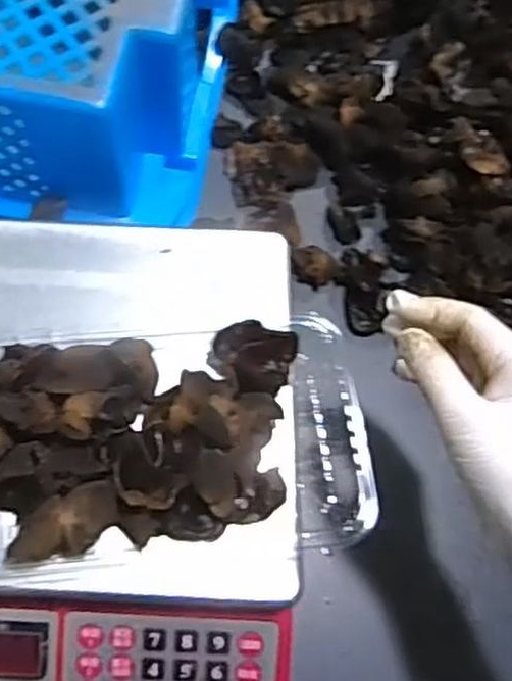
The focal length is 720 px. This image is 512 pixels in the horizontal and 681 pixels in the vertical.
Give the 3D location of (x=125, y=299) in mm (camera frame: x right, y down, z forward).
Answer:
(-81, -26, 441)

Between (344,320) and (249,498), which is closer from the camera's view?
(249,498)

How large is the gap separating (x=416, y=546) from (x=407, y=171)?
0.913 ft

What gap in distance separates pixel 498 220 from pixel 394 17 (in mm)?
229

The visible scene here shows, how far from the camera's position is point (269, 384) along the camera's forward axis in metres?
0.42

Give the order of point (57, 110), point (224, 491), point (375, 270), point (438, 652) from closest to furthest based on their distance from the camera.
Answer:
point (224, 491)
point (57, 110)
point (438, 652)
point (375, 270)

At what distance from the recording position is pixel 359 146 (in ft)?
2.00

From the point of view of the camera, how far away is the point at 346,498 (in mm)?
413

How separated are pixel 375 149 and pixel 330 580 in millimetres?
330

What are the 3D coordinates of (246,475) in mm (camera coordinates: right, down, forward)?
(-7, 71, 400)

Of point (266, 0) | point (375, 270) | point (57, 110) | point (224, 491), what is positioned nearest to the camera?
point (224, 491)

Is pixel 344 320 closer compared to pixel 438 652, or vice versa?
pixel 438 652

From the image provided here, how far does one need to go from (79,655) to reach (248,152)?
39.4 centimetres

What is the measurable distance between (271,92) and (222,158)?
84 mm

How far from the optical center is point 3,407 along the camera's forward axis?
358 mm

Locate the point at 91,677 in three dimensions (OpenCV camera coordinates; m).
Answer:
(-0.094, 0.187, 0.421)

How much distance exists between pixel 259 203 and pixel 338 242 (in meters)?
0.07

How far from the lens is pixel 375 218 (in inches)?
23.88

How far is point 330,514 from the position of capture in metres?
0.41

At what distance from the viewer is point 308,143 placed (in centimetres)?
60.9

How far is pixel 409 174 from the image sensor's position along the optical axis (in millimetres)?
583

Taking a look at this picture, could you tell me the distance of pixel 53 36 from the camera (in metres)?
0.43

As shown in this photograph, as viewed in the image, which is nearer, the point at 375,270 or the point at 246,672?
the point at 246,672
